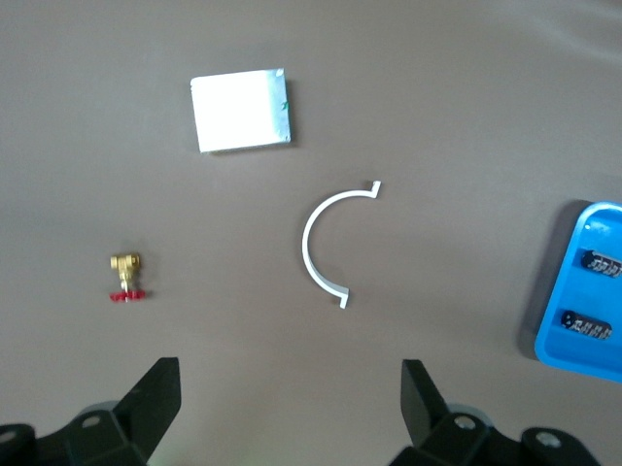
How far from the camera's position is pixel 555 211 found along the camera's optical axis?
577 millimetres

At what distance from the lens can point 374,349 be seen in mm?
615

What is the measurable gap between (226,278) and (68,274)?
10.19 inches

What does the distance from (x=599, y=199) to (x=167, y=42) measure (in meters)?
0.692

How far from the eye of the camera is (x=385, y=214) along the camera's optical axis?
58.1 cm

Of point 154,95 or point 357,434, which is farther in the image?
point 357,434

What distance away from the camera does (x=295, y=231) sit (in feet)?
1.929

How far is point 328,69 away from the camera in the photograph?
1.807ft

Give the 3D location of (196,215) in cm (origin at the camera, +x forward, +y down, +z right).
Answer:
(58.7, -3.5, -18.3)

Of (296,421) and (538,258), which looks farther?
(296,421)

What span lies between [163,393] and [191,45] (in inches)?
21.57

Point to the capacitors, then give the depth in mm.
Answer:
(586, 326), 572 mm

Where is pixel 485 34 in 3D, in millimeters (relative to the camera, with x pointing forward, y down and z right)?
(540, -294, 248)

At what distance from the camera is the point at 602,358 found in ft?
1.982

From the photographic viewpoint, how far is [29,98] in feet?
1.848

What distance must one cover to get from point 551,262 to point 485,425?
58.5 centimetres

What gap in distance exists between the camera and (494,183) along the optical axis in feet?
1.876

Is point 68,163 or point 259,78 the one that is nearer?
point 259,78
